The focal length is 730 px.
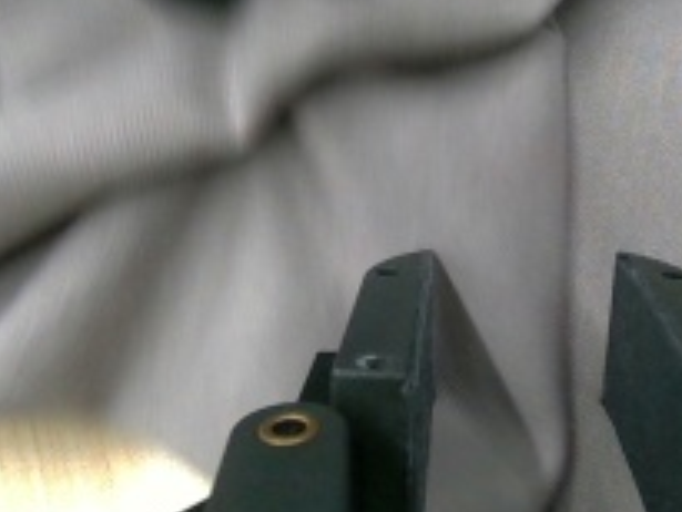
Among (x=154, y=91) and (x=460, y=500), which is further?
(x=154, y=91)

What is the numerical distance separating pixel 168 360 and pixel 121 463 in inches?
0.67

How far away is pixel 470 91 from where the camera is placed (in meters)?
0.127

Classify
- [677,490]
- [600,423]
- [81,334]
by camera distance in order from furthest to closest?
[81,334] → [600,423] → [677,490]

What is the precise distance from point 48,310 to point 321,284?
0.045 meters

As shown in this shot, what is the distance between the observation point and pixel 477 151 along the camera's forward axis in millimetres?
119

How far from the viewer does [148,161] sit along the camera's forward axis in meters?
0.137

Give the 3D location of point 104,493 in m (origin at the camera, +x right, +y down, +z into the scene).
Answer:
(-0.033, 0.034, 0.107)

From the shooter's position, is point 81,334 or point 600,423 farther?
point 81,334

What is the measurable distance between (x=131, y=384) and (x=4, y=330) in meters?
0.024

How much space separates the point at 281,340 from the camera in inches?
4.43

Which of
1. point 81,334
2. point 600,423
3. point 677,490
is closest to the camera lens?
point 677,490

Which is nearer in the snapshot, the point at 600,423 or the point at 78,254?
the point at 600,423

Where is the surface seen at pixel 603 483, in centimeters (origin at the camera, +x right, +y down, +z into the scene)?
(3.4, 3.0, 9.0)

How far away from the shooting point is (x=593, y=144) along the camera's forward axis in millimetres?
121

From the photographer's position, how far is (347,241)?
12.2 cm

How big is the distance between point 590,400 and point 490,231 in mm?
30

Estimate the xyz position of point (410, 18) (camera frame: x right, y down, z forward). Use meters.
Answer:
(0.013, -0.042, 0.129)

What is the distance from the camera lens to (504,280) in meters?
0.105

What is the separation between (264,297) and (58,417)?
37mm

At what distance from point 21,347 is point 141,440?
27 mm

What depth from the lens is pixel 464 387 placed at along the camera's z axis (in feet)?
0.320

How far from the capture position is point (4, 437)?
0.121m
